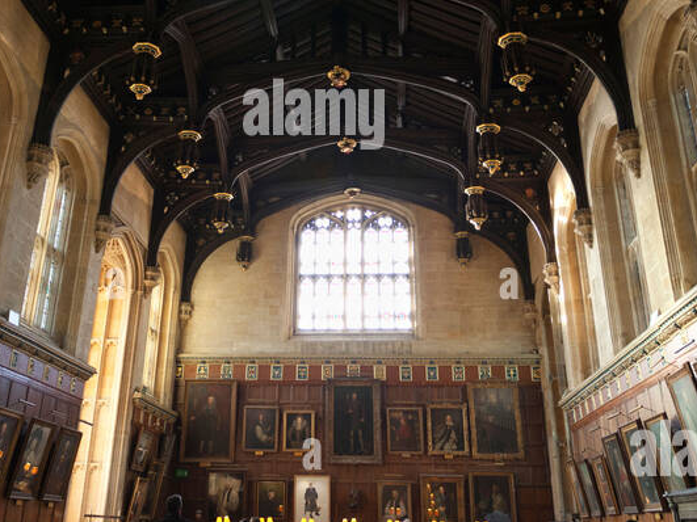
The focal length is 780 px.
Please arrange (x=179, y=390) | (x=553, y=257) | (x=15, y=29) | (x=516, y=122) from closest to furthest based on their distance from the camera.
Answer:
1. (x=15, y=29)
2. (x=516, y=122)
3. (x=553, y=257)
4. (x=179, y=390)

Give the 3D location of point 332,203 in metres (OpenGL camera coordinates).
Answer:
(-0.52, 1.82, -23.59)

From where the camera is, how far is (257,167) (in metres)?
19.7

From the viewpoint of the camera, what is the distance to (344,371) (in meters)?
22.1

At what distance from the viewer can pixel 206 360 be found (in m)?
22.4

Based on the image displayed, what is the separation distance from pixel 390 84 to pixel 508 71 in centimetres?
595

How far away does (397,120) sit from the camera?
19712 mm

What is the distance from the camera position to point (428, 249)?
23.3 metres

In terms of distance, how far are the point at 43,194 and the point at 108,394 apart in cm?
625

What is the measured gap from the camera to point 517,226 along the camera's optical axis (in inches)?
896

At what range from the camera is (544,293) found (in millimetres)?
22108

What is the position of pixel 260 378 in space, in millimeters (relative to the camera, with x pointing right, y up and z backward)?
(-2501, -3158, -22202)

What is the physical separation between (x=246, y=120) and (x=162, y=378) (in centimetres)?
746

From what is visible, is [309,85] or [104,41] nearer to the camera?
[104,41]

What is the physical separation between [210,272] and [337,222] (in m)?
4.09

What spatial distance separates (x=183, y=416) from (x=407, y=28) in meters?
12.1

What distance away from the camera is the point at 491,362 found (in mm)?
22257

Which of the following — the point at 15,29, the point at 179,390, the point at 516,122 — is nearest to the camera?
the point at 15,29

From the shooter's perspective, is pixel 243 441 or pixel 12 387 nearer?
pixel 12 387

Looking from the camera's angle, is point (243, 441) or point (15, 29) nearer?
point (15, 29)

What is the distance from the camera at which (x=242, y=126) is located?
1943cm

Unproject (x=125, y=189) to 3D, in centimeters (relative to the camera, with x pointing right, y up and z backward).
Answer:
(-520, 171, -1786)

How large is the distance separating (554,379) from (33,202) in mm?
13852
